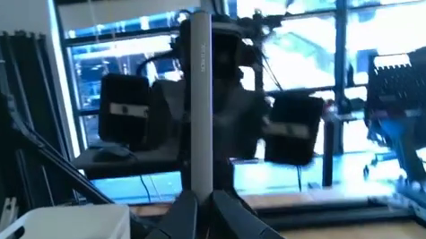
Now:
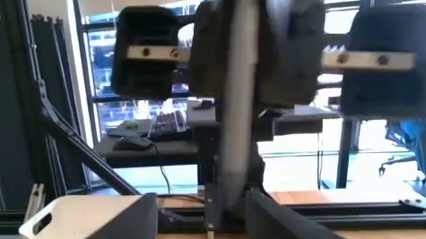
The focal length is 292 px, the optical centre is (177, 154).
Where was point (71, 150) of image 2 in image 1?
[44, 163]
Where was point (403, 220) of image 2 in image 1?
[368, 217]
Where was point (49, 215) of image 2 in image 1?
[22, 228]
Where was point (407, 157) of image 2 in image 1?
[390, 156]
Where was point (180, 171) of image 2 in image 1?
[162, 179]
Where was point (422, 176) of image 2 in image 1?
[405, 175]
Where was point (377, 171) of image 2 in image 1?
[361, 172]
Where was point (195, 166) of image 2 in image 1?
[178, 174]
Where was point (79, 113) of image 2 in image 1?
[65, 126]
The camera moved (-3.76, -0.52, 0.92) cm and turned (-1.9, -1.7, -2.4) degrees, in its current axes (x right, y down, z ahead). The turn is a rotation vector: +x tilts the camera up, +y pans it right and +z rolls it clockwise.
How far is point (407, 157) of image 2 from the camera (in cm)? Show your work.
Match in image 1: (390, 156)
Lens distortion: small
Corrected for the turn = (390, 156) rotated by (1.9, 1.7, 2.4) degrees = (403, 156)
Shift in x = 403 − 407 = -4 px, too small to triangulate
Estimated depth ≈ 292.0 cm
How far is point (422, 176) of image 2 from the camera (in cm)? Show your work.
Match in image 1: (405, 175)
Lens distortion: small
Corrected for the turn = (405, 175) rotated by (1.9, 1.7, 2.4) degrees = (418, 176)
Shift in x = 418 − 422 = -4 px, too small to triangulate
Estimated depth ≈ 266.2 cm
